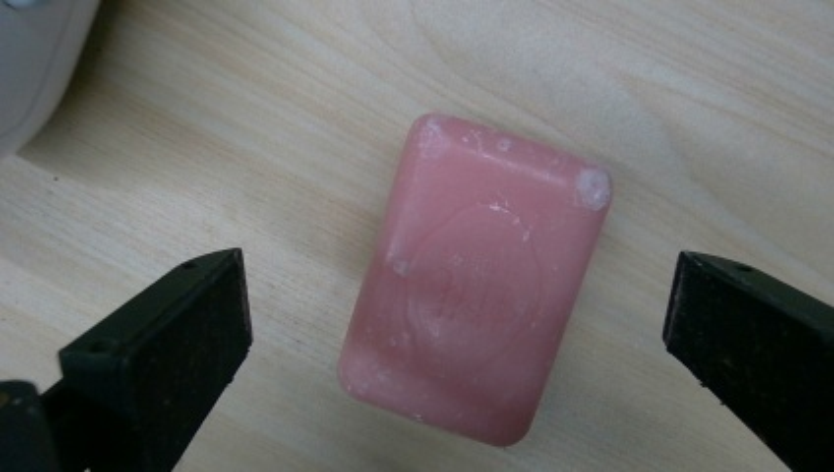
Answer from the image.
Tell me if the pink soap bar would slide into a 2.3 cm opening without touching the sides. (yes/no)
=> No.
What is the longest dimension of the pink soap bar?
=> ~7.4 cm.
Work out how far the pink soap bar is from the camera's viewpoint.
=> ~10.0 cm.
